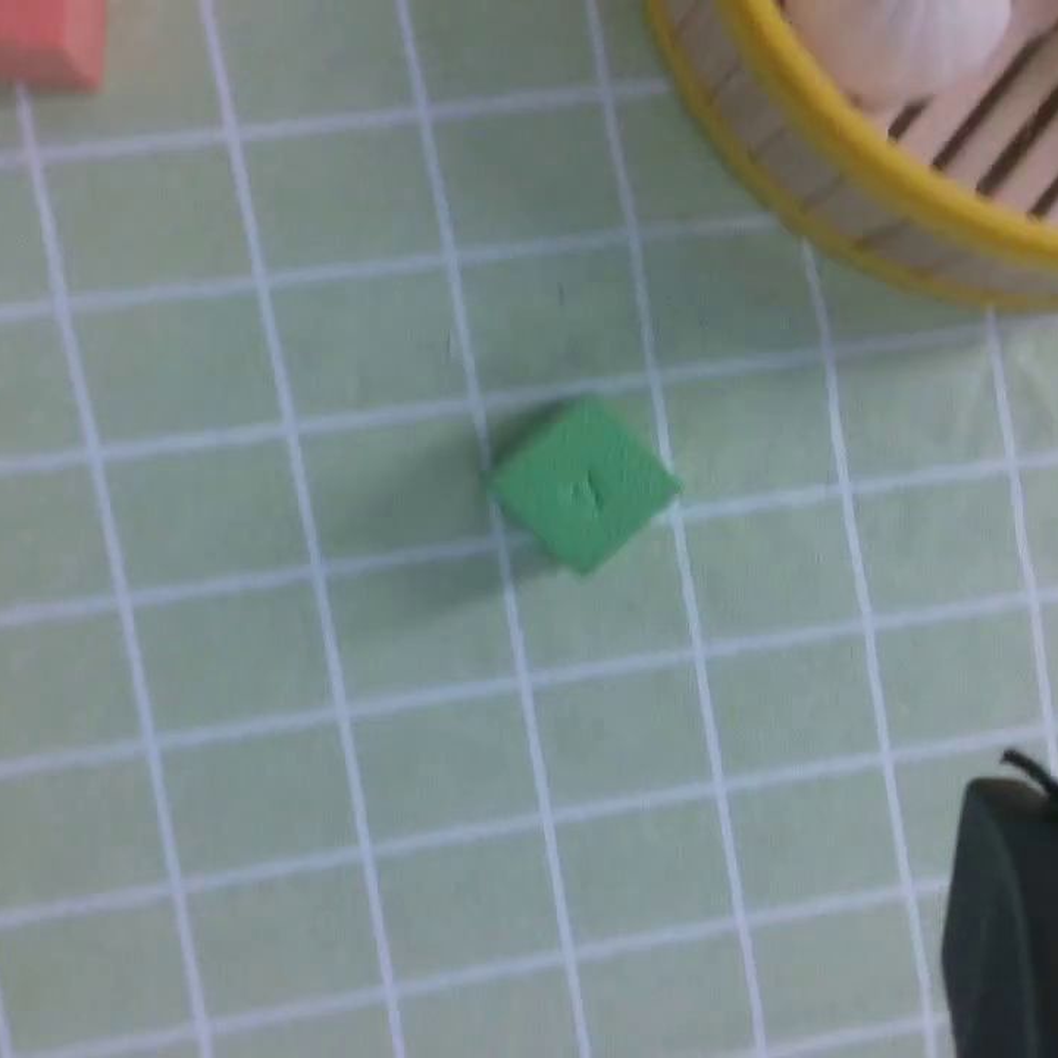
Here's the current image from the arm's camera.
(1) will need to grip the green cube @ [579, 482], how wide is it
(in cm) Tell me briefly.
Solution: 3.3cm wide.
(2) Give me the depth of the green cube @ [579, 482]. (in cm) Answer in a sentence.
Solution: Its depth is about 31.3cm.
